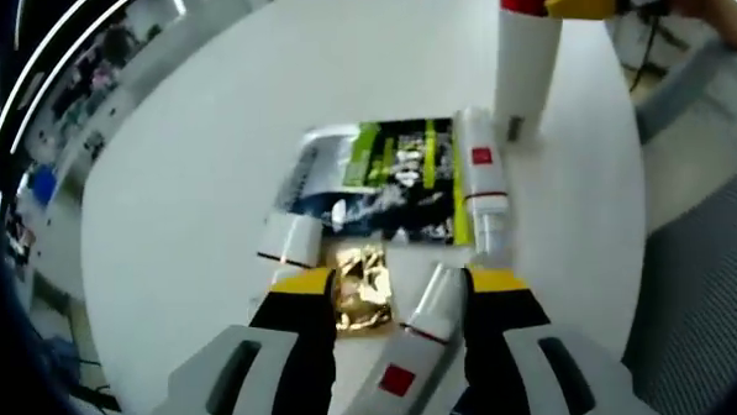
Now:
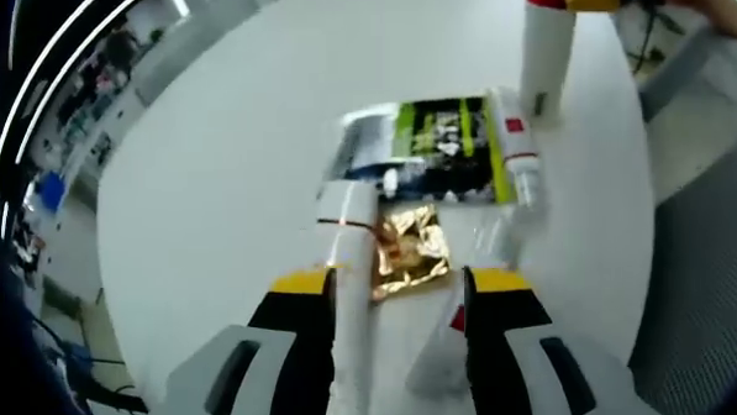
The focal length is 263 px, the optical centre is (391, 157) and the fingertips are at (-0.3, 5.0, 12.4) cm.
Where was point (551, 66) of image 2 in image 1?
[528, 84]
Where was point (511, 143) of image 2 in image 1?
[476, 178]
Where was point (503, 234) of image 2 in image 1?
[454, 283]
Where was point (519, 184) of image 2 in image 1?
[478, 228]
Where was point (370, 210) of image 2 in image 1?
[312, 250]
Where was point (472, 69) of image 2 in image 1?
[452, 89]
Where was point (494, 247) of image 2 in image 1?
[441, 298]
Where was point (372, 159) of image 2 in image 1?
[323, 187]
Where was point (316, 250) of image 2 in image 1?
[259, 283]
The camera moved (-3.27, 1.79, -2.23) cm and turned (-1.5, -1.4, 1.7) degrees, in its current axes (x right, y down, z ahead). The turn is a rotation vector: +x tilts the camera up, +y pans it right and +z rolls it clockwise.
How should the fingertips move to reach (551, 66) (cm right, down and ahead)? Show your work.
Same point in image 1: (528, 84)
Lens distortion: too large to triangulate
Depth ≈ 16.5 cm
Right of the camera ≈ 12.2 cm
Down from the camera ≈ -7.0 cm
Offset = (right, down, depth) - fingertips = (12.2, -7.0, 16.5) - (-0.3, 5.0, 12.4) = (12.5, -12.0, 4.1) cm
Is that point where the fingertips would close? no
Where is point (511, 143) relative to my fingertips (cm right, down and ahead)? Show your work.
Same point in image 1: (476, 178)
Lens distortion: too large to triangulate
Depth ≈ 18.4 cm
Right of the camera ≈ 9.1 cm
Down from the camera ≈ -1.0 cm
Offset = (right, down, depth) - fingertips = (9.1, -1.0, 18.4) - (-0.3, 5.0, 12.4) = (9.4, -6.0, 6.0) cm
Is that point where the fingertips would close? no
